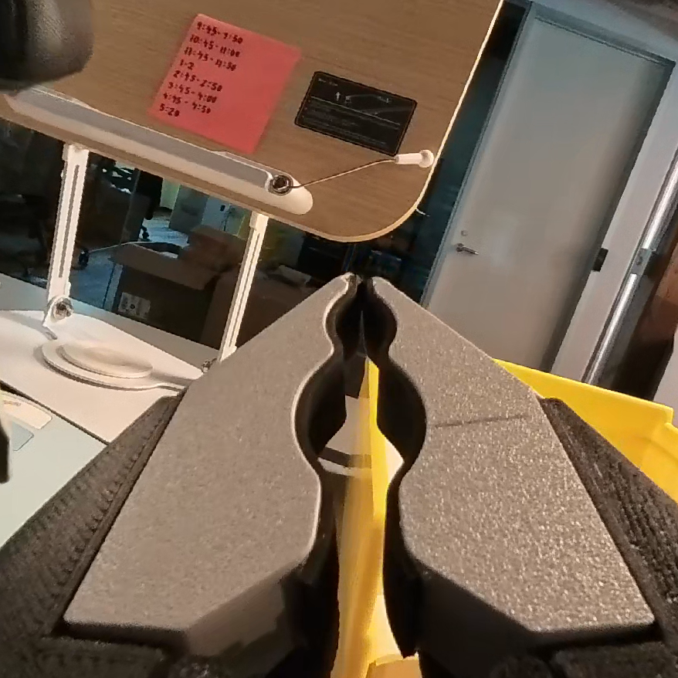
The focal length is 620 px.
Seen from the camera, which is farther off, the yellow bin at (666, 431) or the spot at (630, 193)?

the spot at (630, 193)

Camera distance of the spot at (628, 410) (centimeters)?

about 40.7 centimeters

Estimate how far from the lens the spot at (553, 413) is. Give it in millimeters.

about 92 millimeters

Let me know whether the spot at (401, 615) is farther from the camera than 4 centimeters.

yes

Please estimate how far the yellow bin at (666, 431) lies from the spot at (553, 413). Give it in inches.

about 14.0 inches

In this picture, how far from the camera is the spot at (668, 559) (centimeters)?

about 7.0 centimeters

